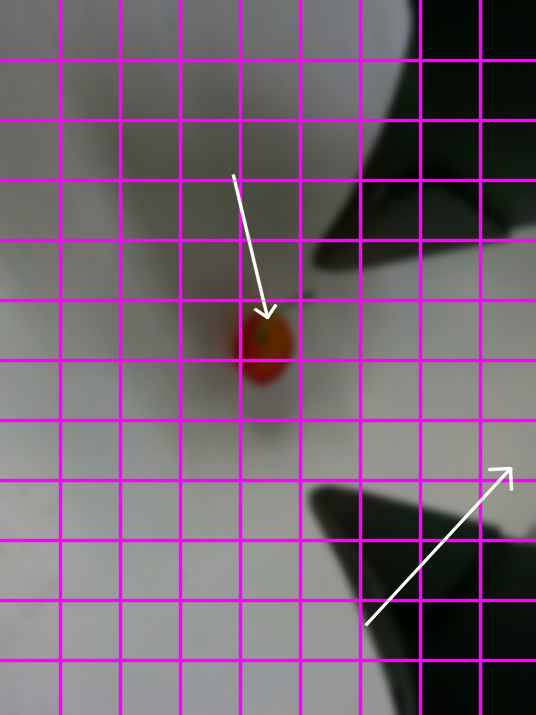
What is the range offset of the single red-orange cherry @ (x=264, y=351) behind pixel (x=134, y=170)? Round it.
About 3cm.

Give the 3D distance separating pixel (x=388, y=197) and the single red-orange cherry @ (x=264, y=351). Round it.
About 7cm.

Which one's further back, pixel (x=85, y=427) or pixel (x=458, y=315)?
Pixel (x=458, y=315).

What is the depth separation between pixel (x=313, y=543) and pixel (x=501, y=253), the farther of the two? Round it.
About 4cm.

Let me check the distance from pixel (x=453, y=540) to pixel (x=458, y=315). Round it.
About 17cm.

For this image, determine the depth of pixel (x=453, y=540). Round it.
About 11cm.

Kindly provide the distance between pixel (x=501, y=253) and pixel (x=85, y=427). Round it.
About 25cm.

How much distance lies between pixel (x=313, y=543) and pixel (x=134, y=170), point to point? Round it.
About 18cm.

